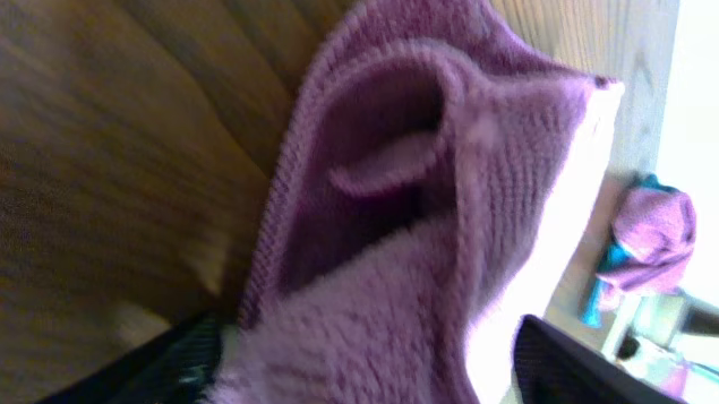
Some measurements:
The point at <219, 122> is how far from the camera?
3.3 in.
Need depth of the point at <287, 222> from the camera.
3.8 in.
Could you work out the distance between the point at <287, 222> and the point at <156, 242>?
1.2 in.
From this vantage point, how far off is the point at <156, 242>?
3.2 in.
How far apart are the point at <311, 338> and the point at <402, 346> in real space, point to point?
0.6 in.
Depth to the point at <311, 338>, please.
2.5 in.
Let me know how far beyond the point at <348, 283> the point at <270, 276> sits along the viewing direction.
1.0 in.
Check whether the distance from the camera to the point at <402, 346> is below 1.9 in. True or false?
False.
